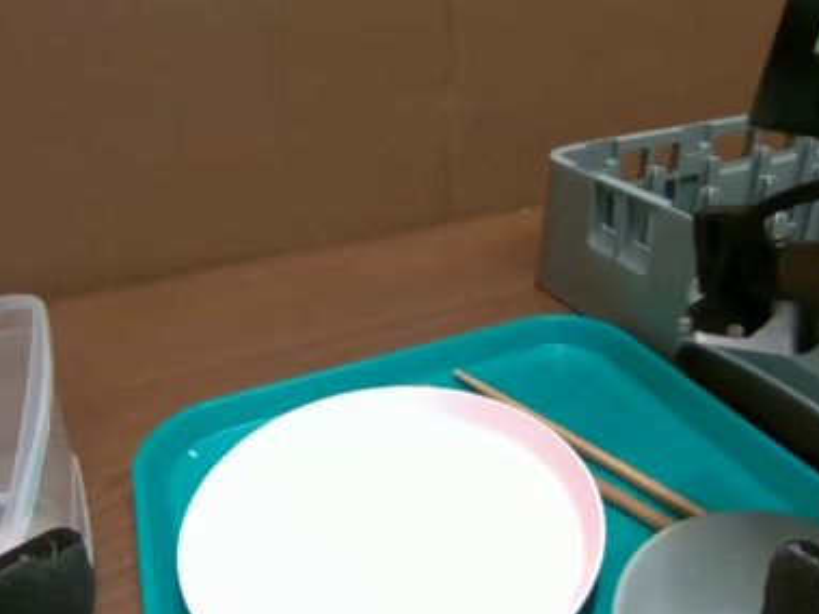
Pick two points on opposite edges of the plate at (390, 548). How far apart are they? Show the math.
True span ≈ 17.9 cm
Edges: (178, 545), (601, 545)
Span in pixels = 601 − 178 = 423 px
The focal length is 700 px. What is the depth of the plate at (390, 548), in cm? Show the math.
Distance = focal length × true span / span in pixels = 700 × 17.9 / 423 = 29.6 cm
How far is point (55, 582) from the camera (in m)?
0.09
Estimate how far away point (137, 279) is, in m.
0.58
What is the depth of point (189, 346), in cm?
49.1
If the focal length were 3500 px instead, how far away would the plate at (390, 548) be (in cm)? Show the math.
Distance = focal length × true span / span in pixels = 3500 × 17.9 / 423 = 148.1 cm
